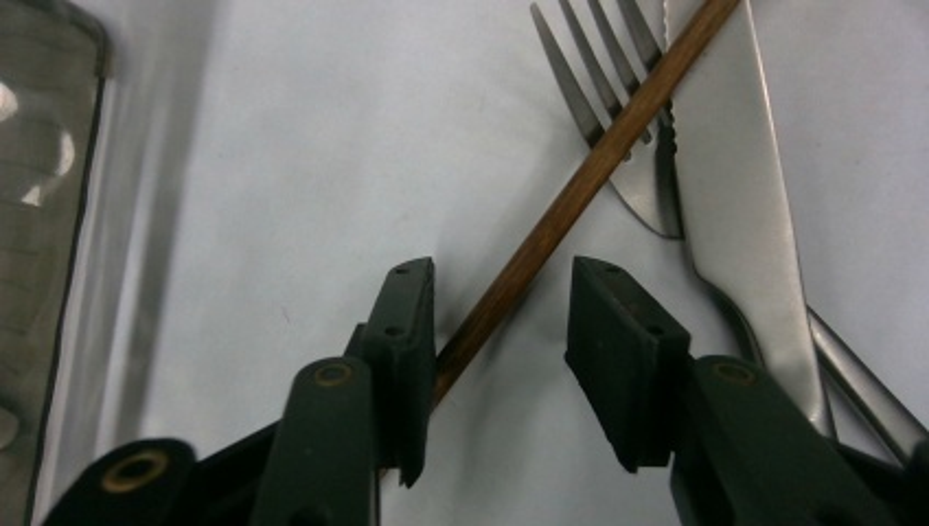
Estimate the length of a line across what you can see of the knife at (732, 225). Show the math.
Physical size ≈ 2.2 cm
Opposite edges: (685, 234), (789, 215)
Apparent size = √((789 - 685)² + (234 - 215)²) = 106 px
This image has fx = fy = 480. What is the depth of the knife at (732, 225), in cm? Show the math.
Depth = focal length × physical size / apparent size = 480 × 2.2 / 106 = 10.0 cm
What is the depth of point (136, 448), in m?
0.06
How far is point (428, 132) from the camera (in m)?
0.11
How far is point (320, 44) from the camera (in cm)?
11.2
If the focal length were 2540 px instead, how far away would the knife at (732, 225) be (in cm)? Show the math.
Depth = focal length × physical size / apparent size = 2540 × 2.2 / 106 = 52.7 cm
